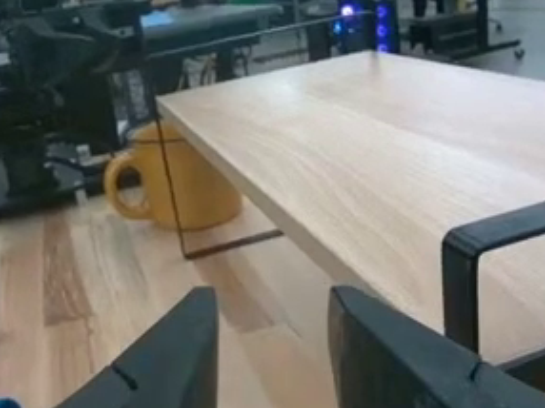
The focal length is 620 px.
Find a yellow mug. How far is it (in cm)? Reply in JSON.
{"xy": [204, 195], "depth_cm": 58.6}
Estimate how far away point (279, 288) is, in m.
0.48
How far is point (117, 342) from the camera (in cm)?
44.8
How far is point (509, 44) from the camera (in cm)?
456.3
